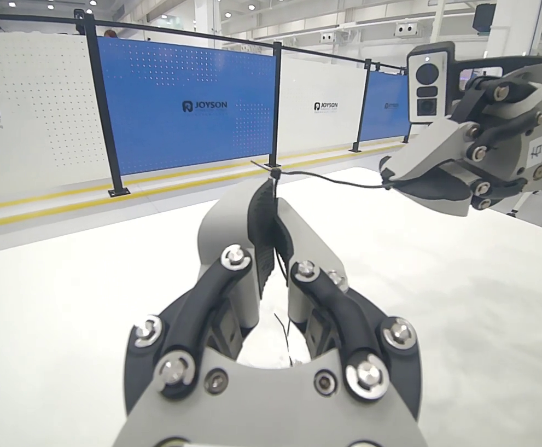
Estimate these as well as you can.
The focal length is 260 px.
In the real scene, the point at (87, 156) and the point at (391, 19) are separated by 5.34 meters, point to point.
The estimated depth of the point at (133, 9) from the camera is 5.06 meters.
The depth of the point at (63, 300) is 0.28 meters.
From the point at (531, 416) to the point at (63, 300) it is 0.44 meters.
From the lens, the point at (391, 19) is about 4.28 meters away.
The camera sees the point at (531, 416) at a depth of 0.20 meters.
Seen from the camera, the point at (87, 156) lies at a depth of 1.81 meters.
